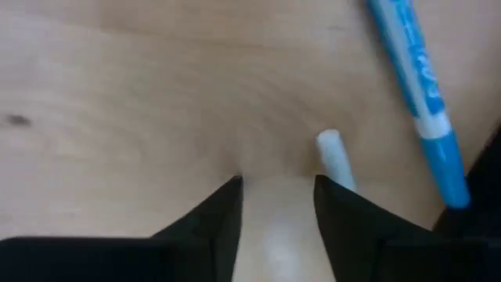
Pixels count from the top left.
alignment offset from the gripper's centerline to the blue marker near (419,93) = 59 mm to the right / 38 mm up
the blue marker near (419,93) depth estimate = 104 mm
